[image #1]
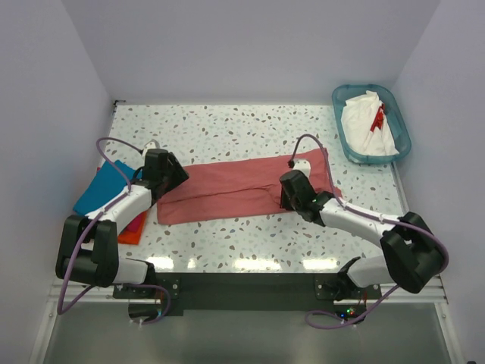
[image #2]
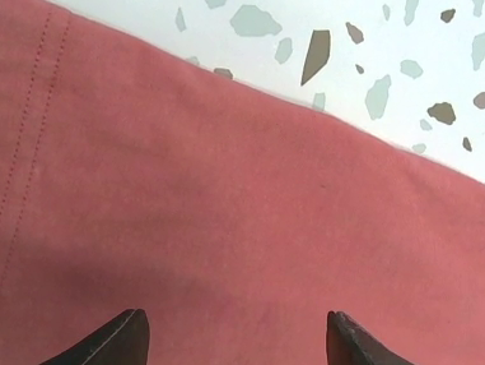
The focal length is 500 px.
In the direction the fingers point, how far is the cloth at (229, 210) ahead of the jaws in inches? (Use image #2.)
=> Around 2.7 inches to go.
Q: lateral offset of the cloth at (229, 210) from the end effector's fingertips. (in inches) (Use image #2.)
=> Best guess: 0.2 inches to the left.
